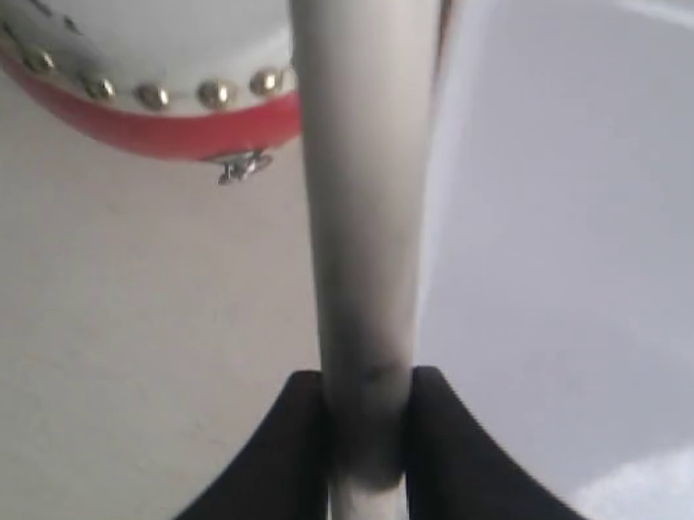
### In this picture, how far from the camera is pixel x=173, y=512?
11.0 inches

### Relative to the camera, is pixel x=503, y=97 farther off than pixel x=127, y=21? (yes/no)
yes

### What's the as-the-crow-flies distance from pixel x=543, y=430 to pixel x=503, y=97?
6.0 inches

